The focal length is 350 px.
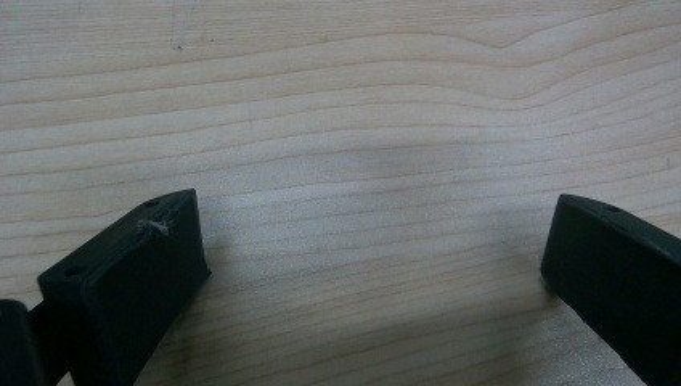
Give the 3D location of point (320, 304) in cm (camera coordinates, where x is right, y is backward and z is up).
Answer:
(-0.5, -9.2, -2.9)

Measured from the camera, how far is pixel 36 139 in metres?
0.11

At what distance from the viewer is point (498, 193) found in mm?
105

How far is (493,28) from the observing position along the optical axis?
13.6 centimetres

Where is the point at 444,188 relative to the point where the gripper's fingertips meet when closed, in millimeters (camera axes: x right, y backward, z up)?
(22, 7, 9)

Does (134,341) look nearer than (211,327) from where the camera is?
Yes

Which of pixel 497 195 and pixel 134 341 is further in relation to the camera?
pixel 497 195

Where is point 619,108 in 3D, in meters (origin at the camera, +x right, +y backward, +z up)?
(0.096, -0.119, 0.029)

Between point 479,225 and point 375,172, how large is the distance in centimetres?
3.4

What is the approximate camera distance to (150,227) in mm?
67

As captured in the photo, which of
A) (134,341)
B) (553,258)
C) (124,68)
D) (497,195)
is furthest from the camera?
(124,68)

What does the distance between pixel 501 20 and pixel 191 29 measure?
0.12m

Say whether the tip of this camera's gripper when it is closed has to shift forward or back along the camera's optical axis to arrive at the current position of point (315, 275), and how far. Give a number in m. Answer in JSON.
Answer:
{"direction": "back", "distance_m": 0.019}

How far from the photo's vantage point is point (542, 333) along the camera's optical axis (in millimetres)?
89

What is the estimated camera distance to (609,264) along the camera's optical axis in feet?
0.21

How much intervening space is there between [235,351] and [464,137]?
0.304ft

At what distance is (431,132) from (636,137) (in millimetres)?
68

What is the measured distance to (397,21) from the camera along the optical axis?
0.14 meters

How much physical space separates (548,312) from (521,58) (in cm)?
9.1

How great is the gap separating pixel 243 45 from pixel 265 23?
14 millimetres

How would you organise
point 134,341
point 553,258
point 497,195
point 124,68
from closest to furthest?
1. point 134,341
2. point 553,258
3. point 497,195
4. point 124,68

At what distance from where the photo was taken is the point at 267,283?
9.4 centimetres

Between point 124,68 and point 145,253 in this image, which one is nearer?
point 145,253

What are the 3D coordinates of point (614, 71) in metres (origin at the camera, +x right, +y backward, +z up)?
(0.100, -0.126, 0.045)

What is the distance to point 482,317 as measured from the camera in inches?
3.56

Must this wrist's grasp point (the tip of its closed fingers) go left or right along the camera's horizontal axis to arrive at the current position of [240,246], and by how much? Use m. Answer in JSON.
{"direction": "left", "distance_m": 0.038}

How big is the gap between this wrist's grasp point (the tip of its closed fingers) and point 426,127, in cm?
3.5
